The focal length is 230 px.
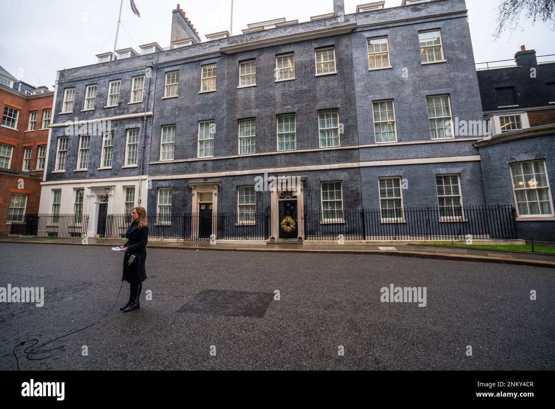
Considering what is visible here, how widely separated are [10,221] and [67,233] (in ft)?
15.4

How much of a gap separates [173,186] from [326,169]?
434 inches

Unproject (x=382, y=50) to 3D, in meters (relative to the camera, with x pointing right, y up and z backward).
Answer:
(6.82, 9.96, -14.66)

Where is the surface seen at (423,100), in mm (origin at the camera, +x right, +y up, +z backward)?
(8797, 6285, -13648)

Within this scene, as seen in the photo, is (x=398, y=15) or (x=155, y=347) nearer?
(x=155, y=347)

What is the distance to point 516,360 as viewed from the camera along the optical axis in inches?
95.5

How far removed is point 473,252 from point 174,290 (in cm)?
1050

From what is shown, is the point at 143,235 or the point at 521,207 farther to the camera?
the point at 521,207

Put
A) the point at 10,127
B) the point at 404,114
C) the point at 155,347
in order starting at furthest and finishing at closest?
the point at 10,127
the point at 404,114
the point at 155,347

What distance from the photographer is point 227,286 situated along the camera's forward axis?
5238 mm

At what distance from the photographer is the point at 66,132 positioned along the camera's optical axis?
64.4 feet

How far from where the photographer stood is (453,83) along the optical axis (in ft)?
44.3

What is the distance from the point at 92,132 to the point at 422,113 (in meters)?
24.8

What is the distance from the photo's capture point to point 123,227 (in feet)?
54.0

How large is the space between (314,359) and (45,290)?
240 inches

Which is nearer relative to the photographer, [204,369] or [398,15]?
[204,369]

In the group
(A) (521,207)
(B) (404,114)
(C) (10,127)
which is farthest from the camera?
(C) (10,127)

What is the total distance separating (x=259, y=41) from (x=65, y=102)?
60.8 ft

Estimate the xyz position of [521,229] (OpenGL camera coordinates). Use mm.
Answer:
(11852, -1226, -11008)

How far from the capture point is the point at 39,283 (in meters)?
5.54

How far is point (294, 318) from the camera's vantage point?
11.5 feet

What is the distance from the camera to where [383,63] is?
14547 millimetres

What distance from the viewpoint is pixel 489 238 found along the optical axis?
38.3 ft
